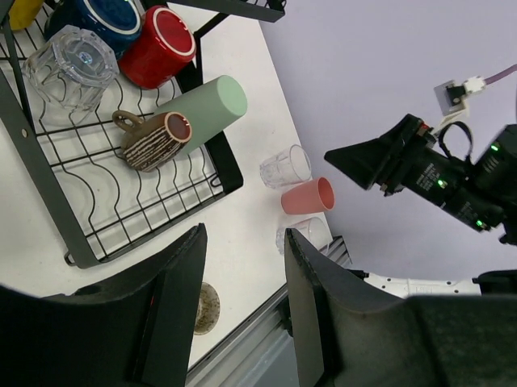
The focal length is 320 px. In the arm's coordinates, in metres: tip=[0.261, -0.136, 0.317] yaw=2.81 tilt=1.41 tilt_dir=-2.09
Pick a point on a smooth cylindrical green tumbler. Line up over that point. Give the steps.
Smooth cylindrical green tumbler: pixel (203, 109)
Where the gripper would land: (32, 291)
Error right in the image: about 0.101 m
Error up in the image: about 0.243 m
Image right, in the arm's axes = (cos(yaw), sin(yaw)) = (cos(2.81), sin(2.81)) = (-0.946, 0.326)
Image up, in the arm's axes = (-sin(yaw), cos(yaw)) = (-0.326, -0.946)
Move = error right * image right + error up * image up = 0.101 * (-0.946, 0.326) + 0.243 * (-0.326, -0.946) = (-0.175, -0.197) m
New position = tip + move = (0.261, -0.136) + (-0.175, -0.197) = (0.086, -0.333) m
Length of the move = sqrt((-0.175)^2 + (-0.197)^2) = 0.264 m
Lined up already (within 0.02 m)? 0.264 >= 0.02, so no
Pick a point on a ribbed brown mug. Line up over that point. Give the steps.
Ribbed brown mug: pixel (154, 141)
Where the gripper would land: (32, 291)
Error right in the image: about 0.058 m
Error up in the image: about 0.182 m
Image right, in the arm's axes = (cos(yaw), sin(yaw)) = (cos(2.81), sin(2.81)) = (-0.946, 0.326)
Image up, in the arm's axes = (-sin(yaw), cos(yaw)) = (-0.326, -0.946)
Move = error right * image right + error up * image up = 0.058 * (-0.946, 0.326) + 0.182 * (-0.326, -0.946) = (-0.114, -0.153) m
New position = tip + move = (0.261, -0.136) + (-0.114, -0.153) = (0.147, -0.289) m
Length of the move = sqrt((-0.114)^2 + (-0.153)^2) = 0.191 m
Lined up already (within 0.02 m)? 0.191 >= 0.02, so no
